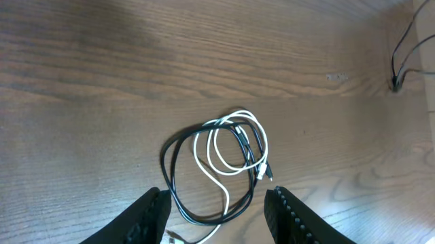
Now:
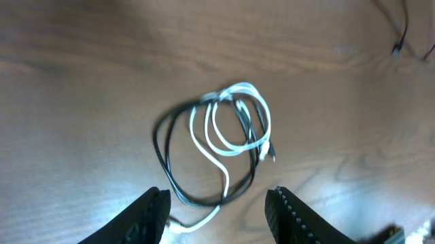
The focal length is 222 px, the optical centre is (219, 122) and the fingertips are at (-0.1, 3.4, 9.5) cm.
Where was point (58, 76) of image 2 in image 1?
[80, 106]
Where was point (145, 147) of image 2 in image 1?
[153, 168]
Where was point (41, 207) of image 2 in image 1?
[58, 224]
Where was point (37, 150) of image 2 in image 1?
[57, 171]
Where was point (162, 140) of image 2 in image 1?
[169, 162]
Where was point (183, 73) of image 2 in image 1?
[188, 101]
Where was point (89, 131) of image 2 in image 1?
[104, 154]
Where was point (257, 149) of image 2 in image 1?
[255, 170]
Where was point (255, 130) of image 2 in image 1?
[254, 152]
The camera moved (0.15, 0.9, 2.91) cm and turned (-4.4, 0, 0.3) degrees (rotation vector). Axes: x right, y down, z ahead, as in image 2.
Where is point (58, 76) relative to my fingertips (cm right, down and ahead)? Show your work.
Same point in image 1: (80, 106)
Lens distortion: small
With the camera's turn undone = (80, 106) rotated by (4.4, 0, -0.3) degrees = (79, 89)
Disparity in x = 79 - 58 = 21 px
Pixels from centre = 79 - 219 = -140 px
Depth = (focal length · move right - pixels from centre · move ahead) / disparity = (222 · 0.15 - (-140) · 2.91) / 21 = (33.3 - (-407.4)) / 21 = 440.7 / 21 = 21.0 cm
Right of the camera ≈ -15.5 cm
Down from the camera ≈ -4.4 cm
Offset = (right, down, depth) - fingertips = (-15.5, -4.4, 21.0) - (-0.1, 3.4, 9.5) = (-15.4, -7.8, 11.5) cm
Would closing now pinch that exact spot? no
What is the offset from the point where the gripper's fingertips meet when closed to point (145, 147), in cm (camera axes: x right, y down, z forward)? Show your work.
Same point in image 1: (153, 168)
Lens distortion: small
With the camera's turn undone = (153, 168) rotated by (4.4, 0, -0.3) degrees = (154, 151)
Disparity in x = 154 - 145 = 9 px, too small to triangulate
Depth ≈ 25.9 cm
Right of the camera = (x - centre x) · depth / focal length = (145 - 219) · 25.9 / 222 = -8.6 cm
Down from the camera = (y - centre y) · depth / focal length = (147 - 122) · 25.9 / 222 = 2.9 cm
Offset = (right, down, depth) - fingertips = (-8.6, 2.9, 25.9) - (-0.1, 3.4, 9.5) = (-8.5, -0.5, 16.4) cm
Would closing now pinch that exact spot? no
